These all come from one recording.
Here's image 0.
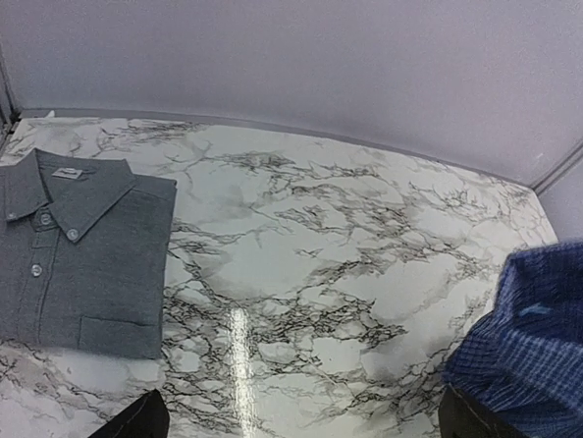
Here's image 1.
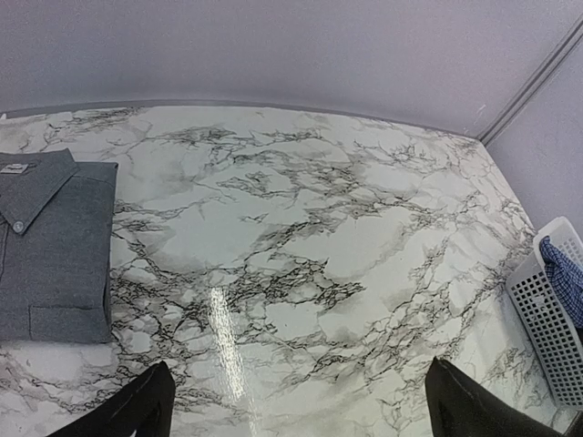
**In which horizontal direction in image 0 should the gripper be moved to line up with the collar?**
left

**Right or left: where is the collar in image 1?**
left

